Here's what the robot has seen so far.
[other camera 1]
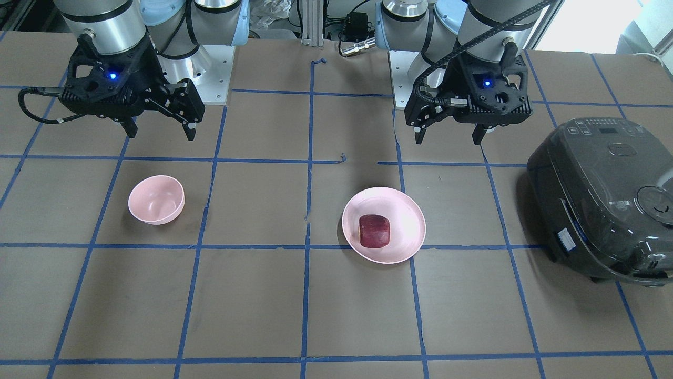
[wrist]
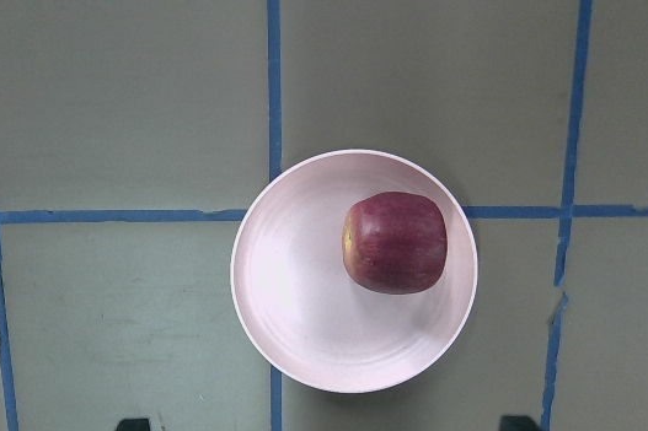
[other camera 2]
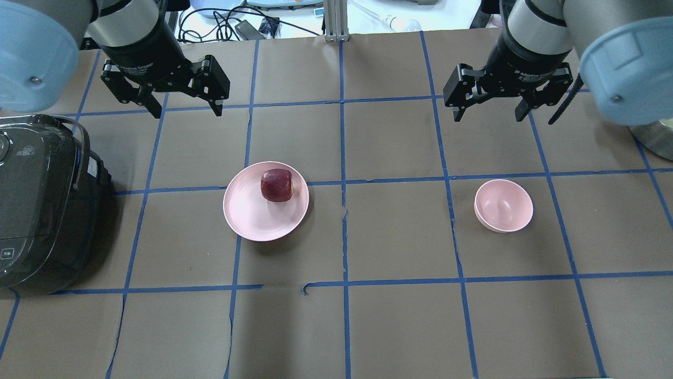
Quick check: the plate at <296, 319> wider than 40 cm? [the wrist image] No
